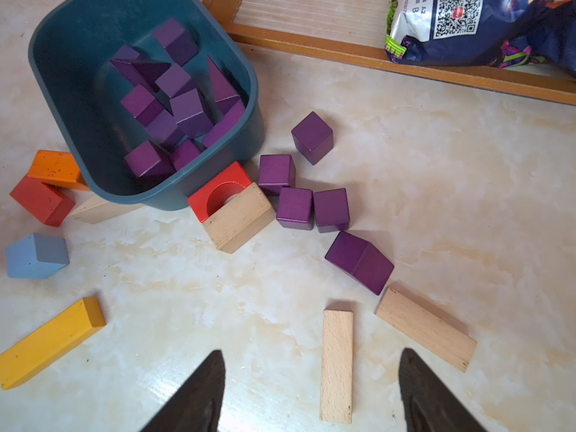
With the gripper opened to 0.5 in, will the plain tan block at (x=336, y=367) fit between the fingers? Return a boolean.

False

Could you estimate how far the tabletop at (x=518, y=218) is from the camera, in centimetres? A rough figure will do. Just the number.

23

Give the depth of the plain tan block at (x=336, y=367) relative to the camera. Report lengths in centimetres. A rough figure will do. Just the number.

21

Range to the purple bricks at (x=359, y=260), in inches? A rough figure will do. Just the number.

8

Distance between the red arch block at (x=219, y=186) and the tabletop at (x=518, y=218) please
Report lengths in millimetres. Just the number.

274

